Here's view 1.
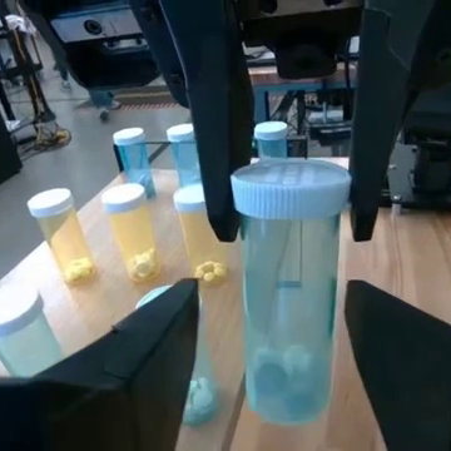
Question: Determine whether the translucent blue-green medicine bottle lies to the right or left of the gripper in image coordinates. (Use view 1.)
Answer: left

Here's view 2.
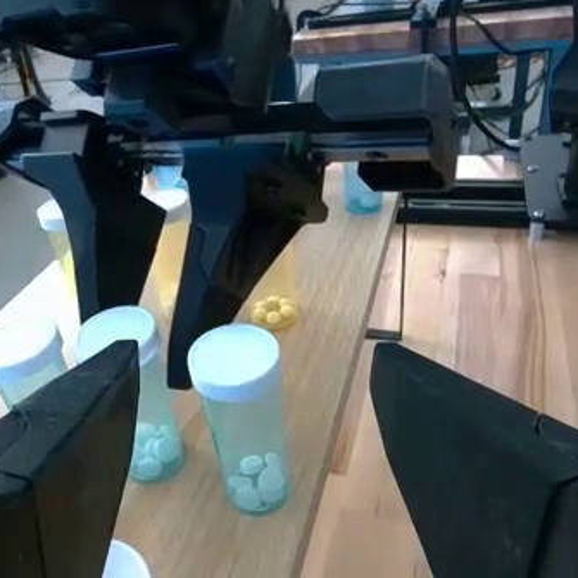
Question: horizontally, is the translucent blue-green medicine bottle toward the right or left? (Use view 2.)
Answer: left

